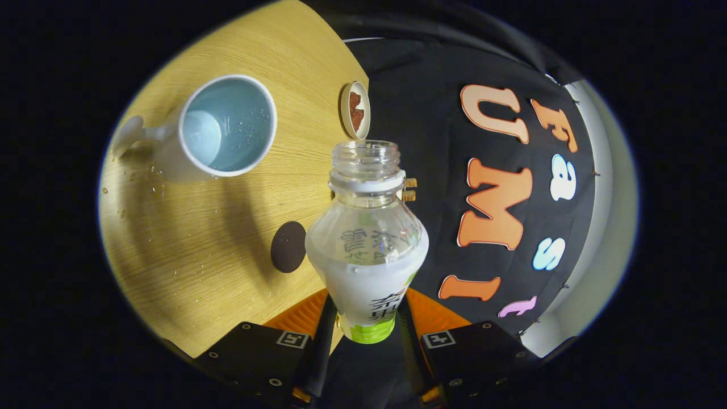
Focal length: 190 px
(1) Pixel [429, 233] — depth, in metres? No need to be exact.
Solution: 0.64 m
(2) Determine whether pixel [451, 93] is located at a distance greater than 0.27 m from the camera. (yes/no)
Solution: Yes
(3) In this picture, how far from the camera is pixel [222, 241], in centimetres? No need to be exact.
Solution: 19 cm
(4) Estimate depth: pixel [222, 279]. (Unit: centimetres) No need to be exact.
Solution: 18 cm
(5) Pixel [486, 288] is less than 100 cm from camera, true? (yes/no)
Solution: Yes
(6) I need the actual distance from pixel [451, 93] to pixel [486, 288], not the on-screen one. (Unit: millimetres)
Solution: 924 mm
